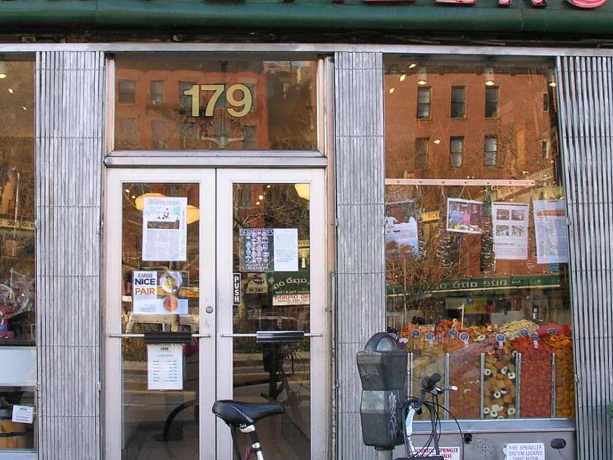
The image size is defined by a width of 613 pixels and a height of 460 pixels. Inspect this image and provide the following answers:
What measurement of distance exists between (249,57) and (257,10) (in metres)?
0.45

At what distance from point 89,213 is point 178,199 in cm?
66

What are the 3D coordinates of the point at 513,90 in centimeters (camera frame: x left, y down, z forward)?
(-165, -112, 680)

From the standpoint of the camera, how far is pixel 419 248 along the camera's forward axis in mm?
6702

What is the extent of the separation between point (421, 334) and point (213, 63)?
266 centimetres

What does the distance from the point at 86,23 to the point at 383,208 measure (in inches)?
101

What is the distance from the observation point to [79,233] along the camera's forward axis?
20.1 feet

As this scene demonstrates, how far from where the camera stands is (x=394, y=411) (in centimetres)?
360

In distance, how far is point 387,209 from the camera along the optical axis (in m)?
6.63

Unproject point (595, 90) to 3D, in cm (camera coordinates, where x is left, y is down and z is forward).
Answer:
(-222, -107, 658)

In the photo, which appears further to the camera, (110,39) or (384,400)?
(110,39)

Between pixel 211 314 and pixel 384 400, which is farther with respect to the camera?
pixel 211 314

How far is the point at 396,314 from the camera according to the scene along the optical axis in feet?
21.7

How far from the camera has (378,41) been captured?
6.43 meters

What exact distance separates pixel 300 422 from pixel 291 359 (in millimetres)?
474

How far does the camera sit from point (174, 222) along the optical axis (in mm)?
6362

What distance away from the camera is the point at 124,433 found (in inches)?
247

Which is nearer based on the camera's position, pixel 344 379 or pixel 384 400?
pixel 384 400

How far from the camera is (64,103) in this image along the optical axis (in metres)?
6.19

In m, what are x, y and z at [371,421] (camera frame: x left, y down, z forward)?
(-0.27, 0.80, 3.59)

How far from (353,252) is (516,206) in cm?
148
